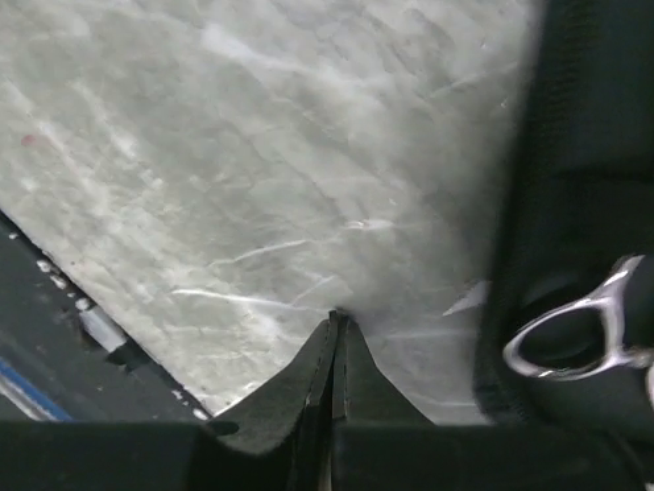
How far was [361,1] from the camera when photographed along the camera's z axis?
10.1cm

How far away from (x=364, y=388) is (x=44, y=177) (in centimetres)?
11.0

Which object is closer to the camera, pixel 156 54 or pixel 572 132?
pixel 572 132

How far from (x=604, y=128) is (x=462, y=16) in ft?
0.114

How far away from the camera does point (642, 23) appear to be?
0.288 feet

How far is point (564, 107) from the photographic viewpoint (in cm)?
9.7

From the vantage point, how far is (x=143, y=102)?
127mm

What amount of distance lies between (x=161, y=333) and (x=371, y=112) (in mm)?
104

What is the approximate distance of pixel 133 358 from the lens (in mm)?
177

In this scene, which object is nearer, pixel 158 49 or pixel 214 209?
pixel 158 49

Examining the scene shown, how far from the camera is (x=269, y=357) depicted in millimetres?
165

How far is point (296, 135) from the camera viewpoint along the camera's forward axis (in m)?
0.120

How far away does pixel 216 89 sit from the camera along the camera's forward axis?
0.120m

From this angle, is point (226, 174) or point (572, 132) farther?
point (226, 174)

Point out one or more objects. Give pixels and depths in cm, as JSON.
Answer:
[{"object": "counter", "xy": [190, 114], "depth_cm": 12.5}, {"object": "black case", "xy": [587, 114], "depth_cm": 9.7}]

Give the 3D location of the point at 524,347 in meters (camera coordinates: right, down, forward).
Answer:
(0.050, 0.026, 0.127)

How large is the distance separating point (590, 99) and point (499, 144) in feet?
0.065

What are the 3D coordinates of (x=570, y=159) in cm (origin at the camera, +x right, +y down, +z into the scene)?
(4.9, -1.7, 10.1)
